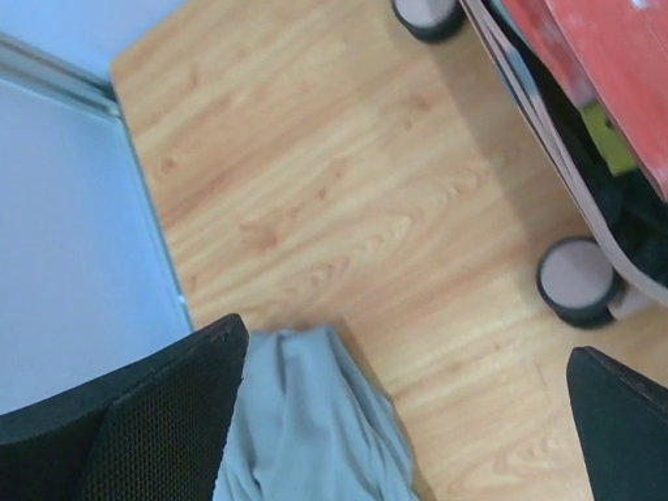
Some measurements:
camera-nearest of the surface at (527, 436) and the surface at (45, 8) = The surface at (527, 436)
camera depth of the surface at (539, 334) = 406 mm
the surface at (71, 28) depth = 606 mm
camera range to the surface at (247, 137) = 557 mm
